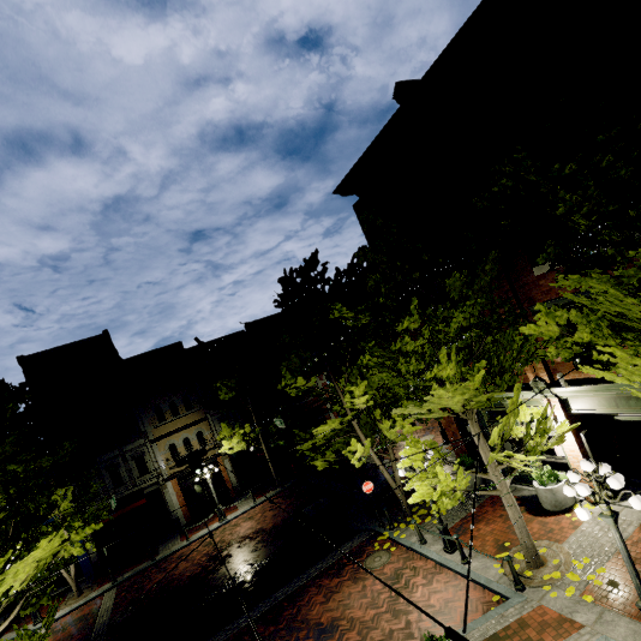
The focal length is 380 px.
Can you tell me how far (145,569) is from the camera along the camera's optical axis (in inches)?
849

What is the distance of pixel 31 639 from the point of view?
36.2ft

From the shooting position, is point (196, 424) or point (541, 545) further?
point (196, 424)

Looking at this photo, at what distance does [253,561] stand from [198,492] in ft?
39.6

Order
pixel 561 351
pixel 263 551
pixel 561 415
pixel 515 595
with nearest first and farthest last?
1. pixel 561 351
2. pixel 515 595
3. pixel 561 415
4. pixel 263 551

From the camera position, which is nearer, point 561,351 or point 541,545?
point 561,351

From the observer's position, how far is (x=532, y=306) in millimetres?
11111

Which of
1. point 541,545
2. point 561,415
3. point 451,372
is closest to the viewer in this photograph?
point 451,372

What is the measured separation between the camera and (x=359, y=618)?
11.0 metres

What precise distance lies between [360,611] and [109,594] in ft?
53.0

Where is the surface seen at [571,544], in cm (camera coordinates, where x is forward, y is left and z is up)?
(1015, -693, -618)

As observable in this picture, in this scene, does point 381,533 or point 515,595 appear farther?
point 381,533

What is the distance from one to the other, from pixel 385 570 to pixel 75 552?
9.22m

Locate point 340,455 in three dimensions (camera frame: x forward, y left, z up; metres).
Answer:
(27.49, -1.49, -9.82)

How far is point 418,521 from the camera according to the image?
14.5 m

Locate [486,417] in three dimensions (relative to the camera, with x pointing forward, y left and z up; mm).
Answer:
(14458, -6430, -3756)

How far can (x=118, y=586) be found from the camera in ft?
68.6

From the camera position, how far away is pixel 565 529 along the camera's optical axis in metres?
10.8

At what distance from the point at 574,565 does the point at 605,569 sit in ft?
2.31

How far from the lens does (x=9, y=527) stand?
925 cm

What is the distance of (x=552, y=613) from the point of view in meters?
8.41

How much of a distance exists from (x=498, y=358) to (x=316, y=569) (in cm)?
1080

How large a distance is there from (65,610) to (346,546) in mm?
16311
